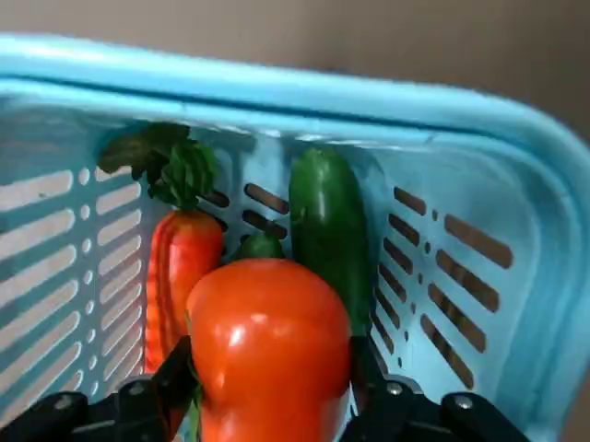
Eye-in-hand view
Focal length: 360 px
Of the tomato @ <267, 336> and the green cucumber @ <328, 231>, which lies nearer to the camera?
The tomato

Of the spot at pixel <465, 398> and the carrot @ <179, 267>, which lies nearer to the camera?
The spot at pixel <465, 398>

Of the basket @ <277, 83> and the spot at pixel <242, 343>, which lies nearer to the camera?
The basket @ <277, 83>

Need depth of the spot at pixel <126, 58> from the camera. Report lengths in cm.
Approximately 7.5 cm

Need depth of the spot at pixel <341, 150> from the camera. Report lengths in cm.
Approximately 21.4 cm

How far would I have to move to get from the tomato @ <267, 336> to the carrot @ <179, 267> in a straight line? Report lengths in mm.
Approximately 110 mm

